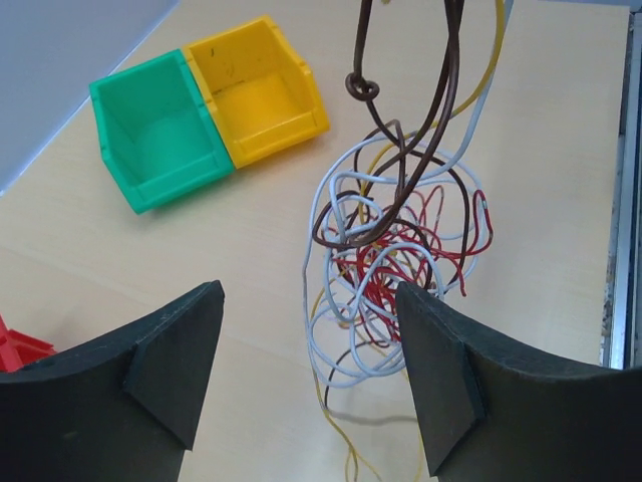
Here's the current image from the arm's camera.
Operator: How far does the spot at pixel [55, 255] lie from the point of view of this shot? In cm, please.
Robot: About 45.1 centimetres
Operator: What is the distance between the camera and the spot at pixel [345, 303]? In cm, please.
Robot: About 37.0 centimetres
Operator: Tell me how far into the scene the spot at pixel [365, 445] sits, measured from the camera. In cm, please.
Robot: About 31.3 centimetres
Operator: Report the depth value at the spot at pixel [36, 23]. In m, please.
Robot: About 0.511 metres
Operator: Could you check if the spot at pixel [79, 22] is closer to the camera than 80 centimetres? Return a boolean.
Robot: True
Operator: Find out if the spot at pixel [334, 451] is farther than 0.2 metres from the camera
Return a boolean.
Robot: True
